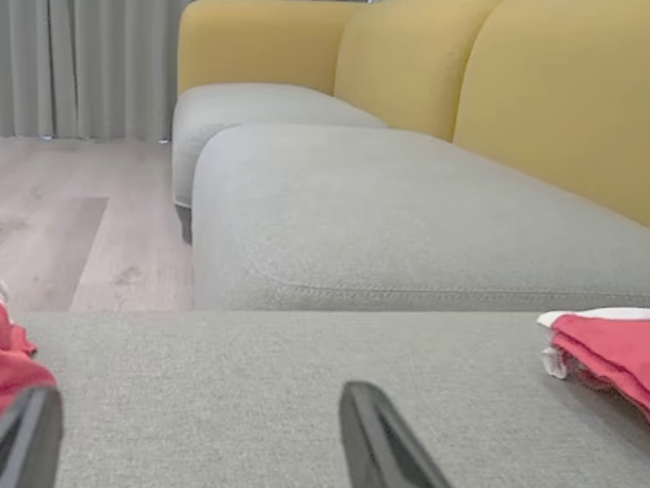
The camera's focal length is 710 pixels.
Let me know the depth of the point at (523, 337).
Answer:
47.9 cm
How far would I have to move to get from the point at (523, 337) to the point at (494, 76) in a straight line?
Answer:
124.0 cm
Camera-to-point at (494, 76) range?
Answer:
163.0 cm
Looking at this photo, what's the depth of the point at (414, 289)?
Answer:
72.6 cm
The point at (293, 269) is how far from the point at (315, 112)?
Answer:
142.1 cm
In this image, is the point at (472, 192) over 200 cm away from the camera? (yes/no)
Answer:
no
